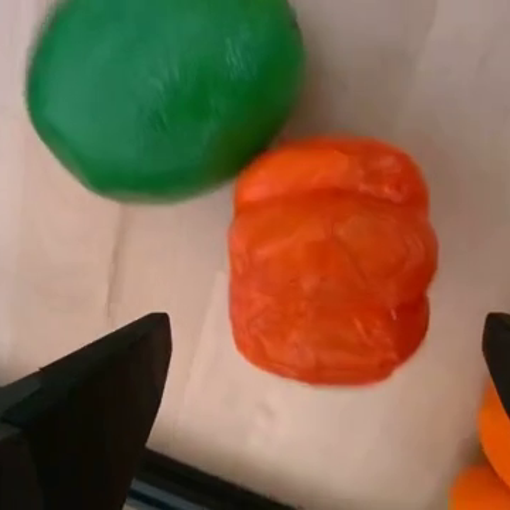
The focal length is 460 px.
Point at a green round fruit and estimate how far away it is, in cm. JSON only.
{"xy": [163, 92], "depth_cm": 11.2}
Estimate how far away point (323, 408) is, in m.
0.205
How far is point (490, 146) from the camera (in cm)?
15.7
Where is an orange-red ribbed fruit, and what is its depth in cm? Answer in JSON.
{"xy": [332, 261], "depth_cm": 11.2}
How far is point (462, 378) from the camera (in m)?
0.186
